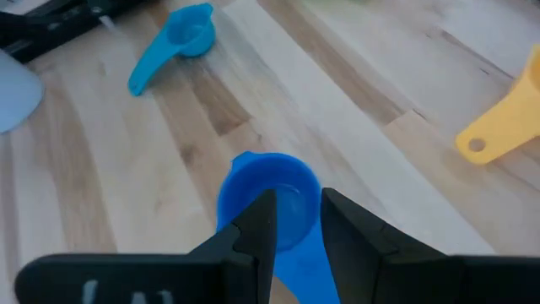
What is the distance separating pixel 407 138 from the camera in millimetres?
248

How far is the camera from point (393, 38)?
0.301 m

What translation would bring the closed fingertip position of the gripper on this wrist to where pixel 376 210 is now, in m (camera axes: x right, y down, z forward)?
(0.074, 0.027, 0.116)

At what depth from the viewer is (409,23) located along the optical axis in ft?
1.007

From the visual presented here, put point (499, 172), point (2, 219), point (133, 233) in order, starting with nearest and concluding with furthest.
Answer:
point (499, 172) → point (133, 233) → point (2, 219)

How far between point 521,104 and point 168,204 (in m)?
0.301

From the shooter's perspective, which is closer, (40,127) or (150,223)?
(150,223)

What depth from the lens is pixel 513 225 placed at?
203 millimetres

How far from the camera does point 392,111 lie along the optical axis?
262 mm

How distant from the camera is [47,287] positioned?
1.37 inches

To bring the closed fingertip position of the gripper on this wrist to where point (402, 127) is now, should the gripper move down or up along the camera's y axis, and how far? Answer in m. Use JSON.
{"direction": "up", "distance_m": 0.043}

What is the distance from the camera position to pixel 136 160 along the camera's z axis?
289mm

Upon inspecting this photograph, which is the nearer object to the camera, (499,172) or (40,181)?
(499,172)

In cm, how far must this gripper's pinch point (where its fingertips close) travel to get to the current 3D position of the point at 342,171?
14.5

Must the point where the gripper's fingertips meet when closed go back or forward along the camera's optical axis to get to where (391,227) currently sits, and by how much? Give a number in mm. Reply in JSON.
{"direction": "back", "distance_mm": 37}

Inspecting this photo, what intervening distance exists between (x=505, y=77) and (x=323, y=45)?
0.590 ft

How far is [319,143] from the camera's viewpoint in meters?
0.261

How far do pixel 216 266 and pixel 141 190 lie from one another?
0.877 ft

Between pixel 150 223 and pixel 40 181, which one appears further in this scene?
pixel 40 181

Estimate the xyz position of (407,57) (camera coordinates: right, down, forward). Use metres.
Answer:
(0.140, -0.103, 0.287)

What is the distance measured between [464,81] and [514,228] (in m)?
0.139

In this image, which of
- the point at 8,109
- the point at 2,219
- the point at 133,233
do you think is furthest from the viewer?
the point at 8,109

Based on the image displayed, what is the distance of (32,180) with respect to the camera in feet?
0.986

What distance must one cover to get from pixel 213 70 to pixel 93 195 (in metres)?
0.187

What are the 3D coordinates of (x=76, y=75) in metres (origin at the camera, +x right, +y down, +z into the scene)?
(-0.266, -0.107, 0.367)

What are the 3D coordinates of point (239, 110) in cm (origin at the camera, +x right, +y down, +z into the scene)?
(-3.7, -4.8, 29.4)

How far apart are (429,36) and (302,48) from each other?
0.450ft
